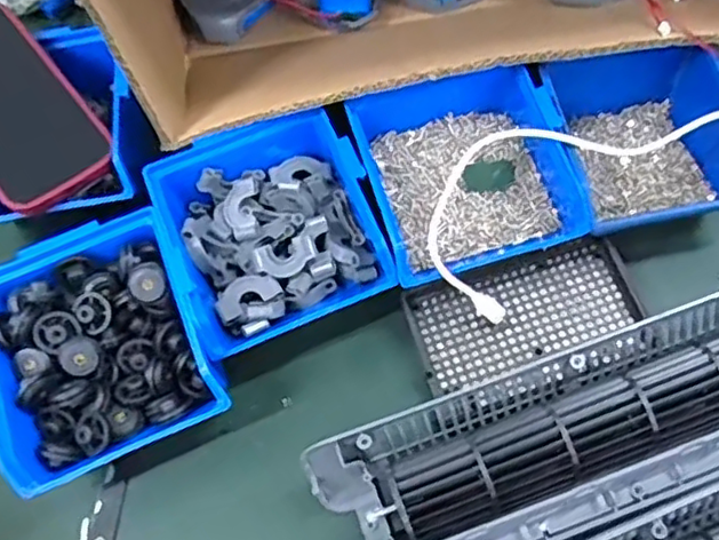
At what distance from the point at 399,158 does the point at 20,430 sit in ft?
0.90

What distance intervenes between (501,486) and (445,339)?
4.24 inches

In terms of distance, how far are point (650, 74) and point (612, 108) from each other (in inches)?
1.44

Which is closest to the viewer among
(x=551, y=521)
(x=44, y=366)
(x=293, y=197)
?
(x=551, y=521)

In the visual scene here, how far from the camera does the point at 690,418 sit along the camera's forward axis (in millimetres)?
343

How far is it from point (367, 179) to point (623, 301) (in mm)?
172

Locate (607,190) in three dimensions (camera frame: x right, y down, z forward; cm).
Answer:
(16.7, -5.3, 46.1)

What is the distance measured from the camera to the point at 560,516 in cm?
32.7

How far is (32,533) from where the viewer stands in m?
0.42

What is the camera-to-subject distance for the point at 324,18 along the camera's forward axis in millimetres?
516

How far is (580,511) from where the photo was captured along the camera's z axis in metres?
0.33

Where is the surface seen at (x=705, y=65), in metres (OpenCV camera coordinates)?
(0.223, -0.131, 0.439)

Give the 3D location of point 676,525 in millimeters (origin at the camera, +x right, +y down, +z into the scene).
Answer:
(160, 129, 335)

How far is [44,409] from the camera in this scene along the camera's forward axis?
1.356ft

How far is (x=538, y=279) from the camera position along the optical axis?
0.43 m

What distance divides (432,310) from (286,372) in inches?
3.92

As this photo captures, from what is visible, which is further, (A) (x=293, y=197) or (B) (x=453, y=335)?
(A) (x=293, y=197)

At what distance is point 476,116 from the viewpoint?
1.560ft

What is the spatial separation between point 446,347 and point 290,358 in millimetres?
99

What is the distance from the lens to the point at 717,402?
340mm

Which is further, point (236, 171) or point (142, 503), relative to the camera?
point (236, 171)

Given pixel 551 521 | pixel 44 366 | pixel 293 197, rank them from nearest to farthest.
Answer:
1. pixel 551 521
2. pixel 44 366
3. pixel 293 197
